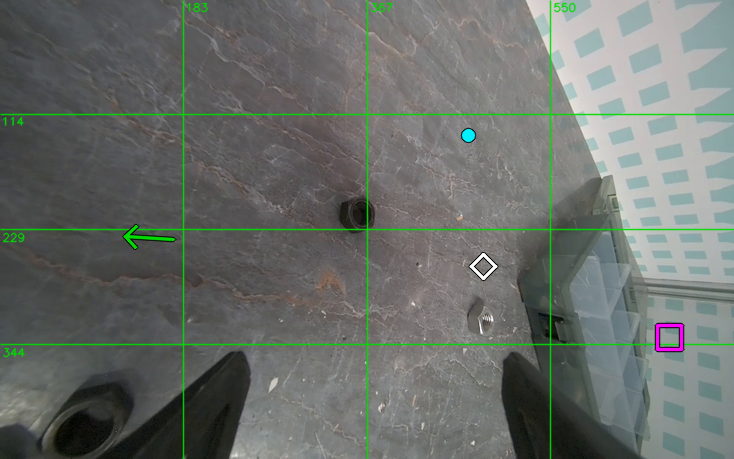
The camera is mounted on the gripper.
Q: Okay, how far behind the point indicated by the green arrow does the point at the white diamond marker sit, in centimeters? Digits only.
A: 14.6
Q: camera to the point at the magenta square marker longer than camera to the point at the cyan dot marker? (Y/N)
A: Y
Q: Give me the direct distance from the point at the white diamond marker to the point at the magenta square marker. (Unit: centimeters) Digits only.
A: 76.1
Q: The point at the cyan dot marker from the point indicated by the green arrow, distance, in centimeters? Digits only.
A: 26.5
